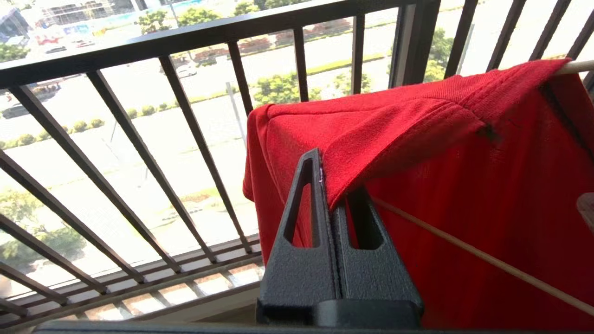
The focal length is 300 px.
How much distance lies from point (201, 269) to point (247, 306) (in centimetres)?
26.8

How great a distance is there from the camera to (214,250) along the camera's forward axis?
1.11m

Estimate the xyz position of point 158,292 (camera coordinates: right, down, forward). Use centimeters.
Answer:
(-49.9, 44.7, 109.3)

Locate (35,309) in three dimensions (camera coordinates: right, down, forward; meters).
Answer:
(-0.906, 0.486, 1.041)

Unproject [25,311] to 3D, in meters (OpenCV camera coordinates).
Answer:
(-0.932, 0.492, 1.034)

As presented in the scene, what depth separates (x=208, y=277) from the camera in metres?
1.12

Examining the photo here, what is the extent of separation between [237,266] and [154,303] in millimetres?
313

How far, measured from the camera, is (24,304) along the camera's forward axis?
3.399 feet

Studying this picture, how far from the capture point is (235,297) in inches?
45.21

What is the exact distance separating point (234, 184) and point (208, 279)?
1.372 feet

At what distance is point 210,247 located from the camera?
110.5 centimetres

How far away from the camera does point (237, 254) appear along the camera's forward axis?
1.12 metres

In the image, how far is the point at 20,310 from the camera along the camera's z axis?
1025 mm

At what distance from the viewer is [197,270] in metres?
1.09

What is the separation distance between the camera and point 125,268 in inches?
39.63
